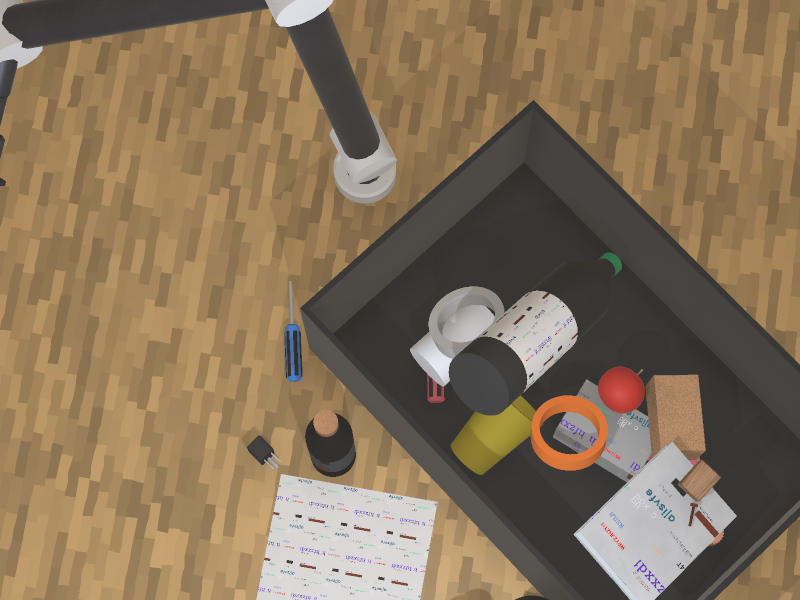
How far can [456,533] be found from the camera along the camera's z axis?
8.375ft

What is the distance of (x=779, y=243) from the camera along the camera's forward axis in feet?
8.687

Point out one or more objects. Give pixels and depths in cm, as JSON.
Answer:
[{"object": "box", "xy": [675, 414], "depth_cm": 247.2}, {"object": "cup", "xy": [493, 436], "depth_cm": 248.8}]

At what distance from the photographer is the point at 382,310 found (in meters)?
2.625

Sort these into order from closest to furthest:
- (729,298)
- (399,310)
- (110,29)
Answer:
1. (110,29)
2. (729,298)
3. (399,310)

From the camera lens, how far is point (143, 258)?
8.689ft

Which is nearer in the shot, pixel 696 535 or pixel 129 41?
pixel 696 535

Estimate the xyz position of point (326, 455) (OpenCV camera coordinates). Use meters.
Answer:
(-0.092, 0.194, 2.430)

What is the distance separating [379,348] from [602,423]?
335 millimetres

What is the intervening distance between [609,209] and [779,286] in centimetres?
28.6

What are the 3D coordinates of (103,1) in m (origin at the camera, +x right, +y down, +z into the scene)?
(-0.315, -0.317, 2.065)

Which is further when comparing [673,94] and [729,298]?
[673,94]

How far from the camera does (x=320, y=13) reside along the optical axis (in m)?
1.990

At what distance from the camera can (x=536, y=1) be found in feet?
8.982

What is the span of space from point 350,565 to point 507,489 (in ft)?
0.752

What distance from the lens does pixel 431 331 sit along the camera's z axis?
2470 millimetres

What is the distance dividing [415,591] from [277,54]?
0.771 meters

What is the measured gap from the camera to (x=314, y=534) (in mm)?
2553
